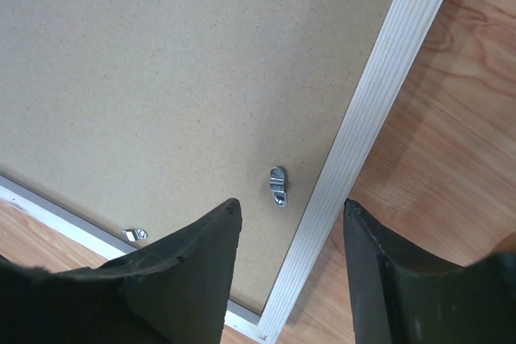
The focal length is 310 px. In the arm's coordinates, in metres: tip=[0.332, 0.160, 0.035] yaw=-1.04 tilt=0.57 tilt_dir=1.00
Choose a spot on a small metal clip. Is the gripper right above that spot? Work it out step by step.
Small metal clip: at (135, 234)
Where the gripper would land: (296, 195)
Gap right in the image ≈ -0.113 m
Gap up in the image ≈ -0.043 m
Image right, in the arm's axes = (cos(yaw), sin(yaw)) = (cos(-1.04), sin(-1.04)) = (0.506, -0.862)
Image up, in the arm's axes = (-sin(yaw), cos(yaw)) = (0.862, 0.506)
Move = gap right × image right + gap up × image up = -0.113 × (0.506, -0.862) + (-0.043) × (0.862, 0.506) = (-0.094, 0.076) m
New position = tip + move = (0.332, 0.160) + (-0.094, 0.076) = (0.238, 0.236) m
Distance to move = √((-0.094)² + 0.076²) = 0.121 m
Lined up (within 0.02 m)? 0.121 ≥ 0.02, so no
